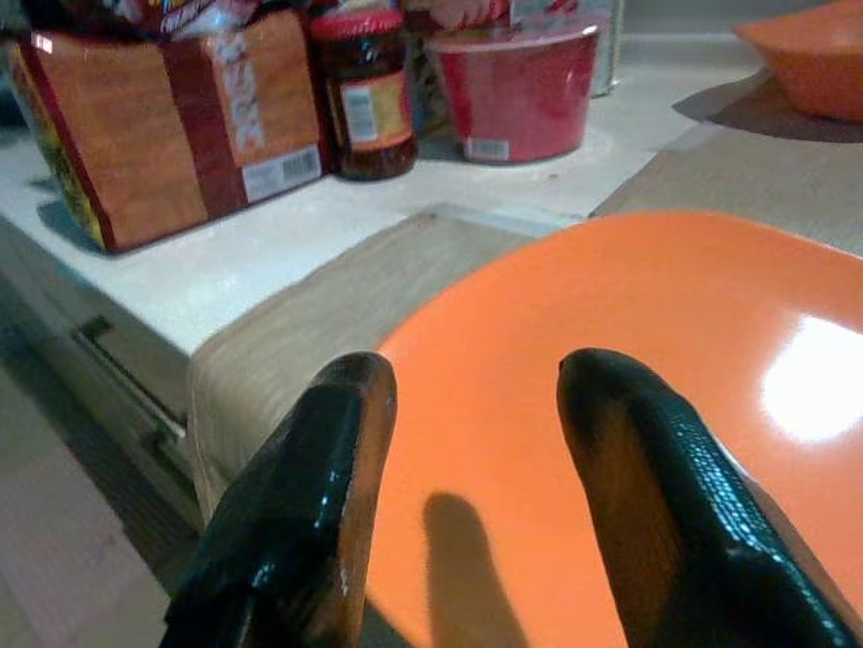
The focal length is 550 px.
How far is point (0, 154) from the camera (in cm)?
54.4
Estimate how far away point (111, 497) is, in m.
1.04
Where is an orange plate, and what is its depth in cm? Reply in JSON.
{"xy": [745, 311], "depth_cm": 21.2}
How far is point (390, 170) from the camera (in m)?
0.40
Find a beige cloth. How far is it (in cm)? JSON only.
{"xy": [250, 371], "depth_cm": 23.0}
